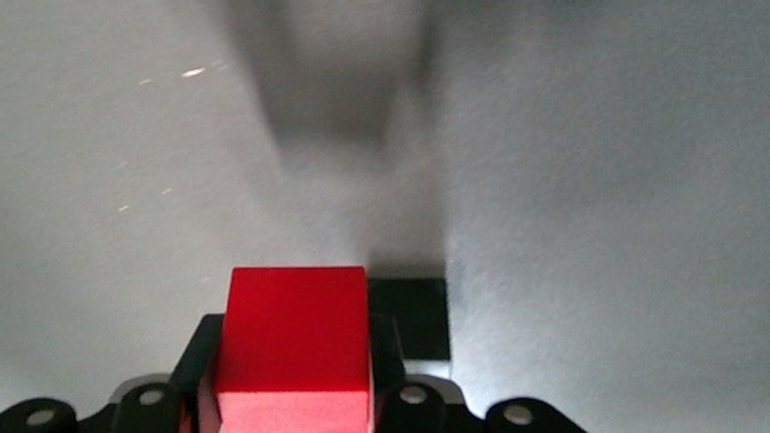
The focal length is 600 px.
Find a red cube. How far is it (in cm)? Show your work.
Location: (294, 359)
Edge pixels: (218, 361), (371, 361)
Size in the image = 371 - 218 = 153 px
Physical size ≈ 3.5 cm
Distance from the camera = focal length × physical size / size in the image = 600 × 3.5 / 153 = 13.7 cm
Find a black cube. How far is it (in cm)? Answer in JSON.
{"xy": [413, 311], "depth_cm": 23.0}
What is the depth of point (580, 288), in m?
0.234
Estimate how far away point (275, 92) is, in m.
0.168
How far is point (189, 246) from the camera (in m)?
0.232
